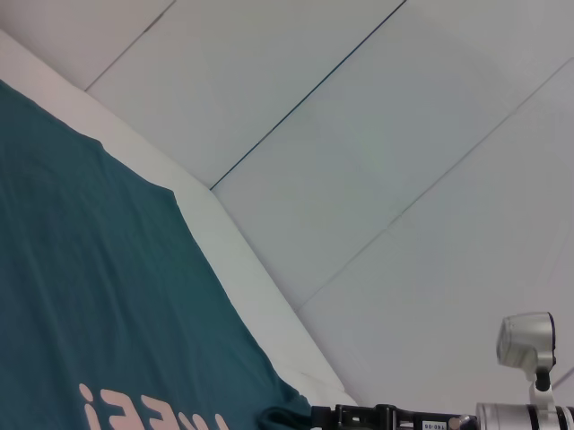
Query: What is the distance between the camera and the spot at (195,199) in cm?
Result: 103.9 centimetres.
Query: For this image, is the spot at (178,45) less than 40 centimetres away from the camera? Reply YES or NO.
Result: NO.
Query: Does the camera see the spot at (228,223) from a shorter distance than the spot at (544,284)? Reply YES or NO.
Result: NO.
Query: What's the distance from my viewpoint to the spot at (336,132) in cm?
Result: 113.1 centimetres.
Query: I want to know how far the spot at (220,154) is from the camera. Give it in cm.
Result: 118.7 centimetres.
Query: Say the depth of the spot at (343,92). Give it in cm.
Result: 115.7 centimetres.
Query: Give an estimate of the distance between the spot at (178,45) and the spot at (220,154). Give it in cm.
Result: 26.8 centimetres.
